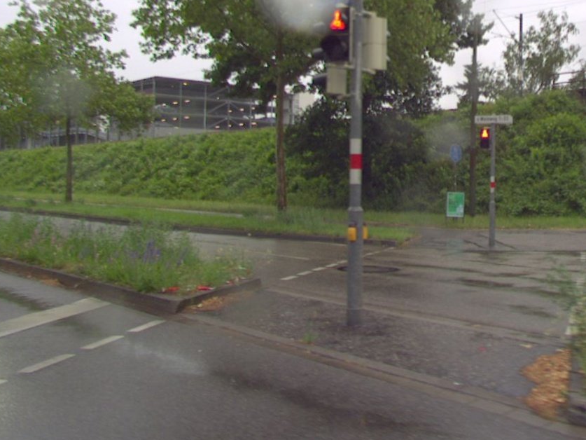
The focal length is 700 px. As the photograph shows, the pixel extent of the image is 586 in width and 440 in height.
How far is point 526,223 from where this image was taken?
80.6 ft

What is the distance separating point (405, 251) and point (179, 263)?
7.91m

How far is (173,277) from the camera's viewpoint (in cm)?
910

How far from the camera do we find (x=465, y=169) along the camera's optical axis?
3333 centimetres

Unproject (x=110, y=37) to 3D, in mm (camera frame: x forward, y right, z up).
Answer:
(38019, -9232, 9211)

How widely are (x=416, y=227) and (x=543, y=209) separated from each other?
6.07 m

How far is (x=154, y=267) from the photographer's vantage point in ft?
30.9

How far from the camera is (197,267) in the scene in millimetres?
10511

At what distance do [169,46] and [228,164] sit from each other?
26.3 m

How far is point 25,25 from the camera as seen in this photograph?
1478 inches

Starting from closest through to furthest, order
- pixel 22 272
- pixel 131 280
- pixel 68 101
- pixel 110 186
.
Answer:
pixel 131 280 < pixel 22 272 < pixel 68 101 < pixel 110 186

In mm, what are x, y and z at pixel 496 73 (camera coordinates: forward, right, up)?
(73961, 22399, 15666)

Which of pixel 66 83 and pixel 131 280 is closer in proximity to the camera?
pixel 131 280

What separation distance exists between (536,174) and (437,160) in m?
8.23

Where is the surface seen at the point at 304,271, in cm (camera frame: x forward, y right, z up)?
(1237, 24, -86)

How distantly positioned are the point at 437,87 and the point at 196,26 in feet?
51.4

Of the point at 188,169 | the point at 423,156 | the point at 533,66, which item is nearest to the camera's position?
the point at 423,156

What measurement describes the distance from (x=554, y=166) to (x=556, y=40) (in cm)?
4389

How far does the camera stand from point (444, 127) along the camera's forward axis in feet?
132

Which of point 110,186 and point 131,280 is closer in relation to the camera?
point 131,280

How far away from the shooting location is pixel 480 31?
100 ft

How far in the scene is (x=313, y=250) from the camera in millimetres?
17076

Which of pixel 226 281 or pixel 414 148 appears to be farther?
pixel 414 148
